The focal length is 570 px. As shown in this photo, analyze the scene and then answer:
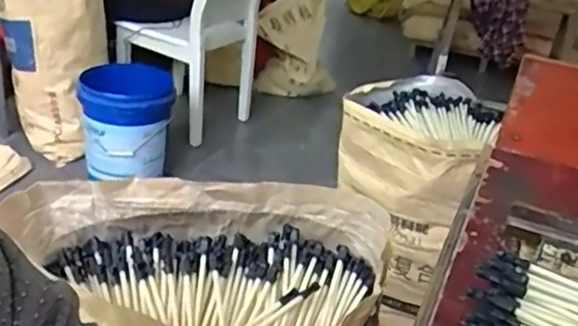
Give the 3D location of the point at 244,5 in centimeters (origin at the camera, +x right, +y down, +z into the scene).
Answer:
(-17.9, -63.4, 231.2)

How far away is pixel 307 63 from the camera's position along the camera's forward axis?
111.62 inches

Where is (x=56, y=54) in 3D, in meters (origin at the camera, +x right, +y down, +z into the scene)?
(-0.809, -0.375, 1.994)

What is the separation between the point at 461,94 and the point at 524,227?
1.867 feet

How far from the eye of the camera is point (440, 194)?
1.013 metres

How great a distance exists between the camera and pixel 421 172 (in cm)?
100.6

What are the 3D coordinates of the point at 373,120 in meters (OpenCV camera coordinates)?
(0.151, -0.076, 1.033)

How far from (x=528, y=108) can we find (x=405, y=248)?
36.9 cm

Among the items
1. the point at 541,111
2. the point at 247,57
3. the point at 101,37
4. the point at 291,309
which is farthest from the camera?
the point at 247,57

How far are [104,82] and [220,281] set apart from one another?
1403 mm

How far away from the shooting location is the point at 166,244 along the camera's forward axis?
67.9cm

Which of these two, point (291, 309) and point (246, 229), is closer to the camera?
point (291, 309)

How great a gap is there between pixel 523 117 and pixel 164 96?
1.297 metres

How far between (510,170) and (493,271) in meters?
0.368

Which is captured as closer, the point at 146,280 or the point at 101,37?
the point at 146,280

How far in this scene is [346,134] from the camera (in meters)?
1.133

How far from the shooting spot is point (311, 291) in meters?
0.638

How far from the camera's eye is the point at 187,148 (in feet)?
8.354

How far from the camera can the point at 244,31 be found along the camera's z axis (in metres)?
2.375

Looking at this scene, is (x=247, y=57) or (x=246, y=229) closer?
(x=246, y=229)

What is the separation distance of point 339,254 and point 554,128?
1.310 feet

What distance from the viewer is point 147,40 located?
85.77 inches

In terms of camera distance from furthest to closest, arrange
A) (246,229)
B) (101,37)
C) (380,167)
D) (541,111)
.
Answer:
1. (101,37)
2. (380,167)
3. (541,111)
4. (246,229)
